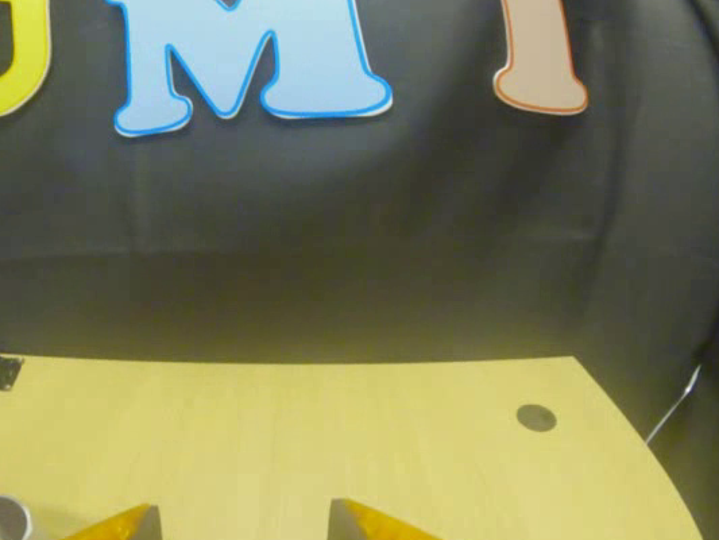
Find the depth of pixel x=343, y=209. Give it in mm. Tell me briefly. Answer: Around 537mm.
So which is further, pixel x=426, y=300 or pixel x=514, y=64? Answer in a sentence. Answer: It would be pixel x=426, y=300.
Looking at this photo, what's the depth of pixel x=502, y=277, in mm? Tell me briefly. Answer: Roughly 578mm from the viewpoint.
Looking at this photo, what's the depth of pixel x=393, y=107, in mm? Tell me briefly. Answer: Roughly 485mm from the viewpoint.
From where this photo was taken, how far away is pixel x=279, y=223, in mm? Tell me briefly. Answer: Depth: 545mm.
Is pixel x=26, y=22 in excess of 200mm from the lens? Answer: yes
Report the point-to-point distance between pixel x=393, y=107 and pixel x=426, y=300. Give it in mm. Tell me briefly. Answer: Approximately 283mm.
